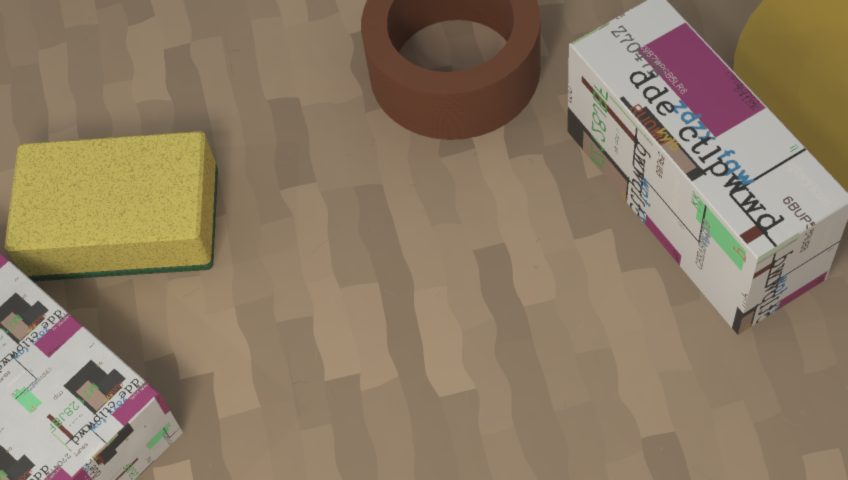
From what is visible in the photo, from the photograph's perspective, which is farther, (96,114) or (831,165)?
(96,114)

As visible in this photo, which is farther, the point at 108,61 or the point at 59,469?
the point at 108,61

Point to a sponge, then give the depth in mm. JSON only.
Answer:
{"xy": [113, 207], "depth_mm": 810}

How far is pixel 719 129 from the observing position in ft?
2.455

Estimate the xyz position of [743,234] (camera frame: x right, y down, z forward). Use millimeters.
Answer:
(161, -3, 716)

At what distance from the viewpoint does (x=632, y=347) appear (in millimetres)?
786

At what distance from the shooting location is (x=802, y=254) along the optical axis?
742 millimetres

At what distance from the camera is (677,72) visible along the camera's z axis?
0.768 meters

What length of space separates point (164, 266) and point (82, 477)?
0.149m

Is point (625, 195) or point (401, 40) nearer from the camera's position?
point (625, 195)

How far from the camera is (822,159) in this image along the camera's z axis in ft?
2.710

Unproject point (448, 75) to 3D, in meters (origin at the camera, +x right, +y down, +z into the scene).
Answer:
(0.014, -0.096, 0.828)

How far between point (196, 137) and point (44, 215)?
97mm

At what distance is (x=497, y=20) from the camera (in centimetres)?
88.9

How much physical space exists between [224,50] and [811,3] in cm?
36.8

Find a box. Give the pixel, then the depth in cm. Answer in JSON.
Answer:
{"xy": [703, 163], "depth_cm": 73.9}

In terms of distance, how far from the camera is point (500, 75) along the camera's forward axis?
82.5cm

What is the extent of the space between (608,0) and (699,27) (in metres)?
0.060

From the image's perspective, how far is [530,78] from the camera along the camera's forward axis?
0.855 m
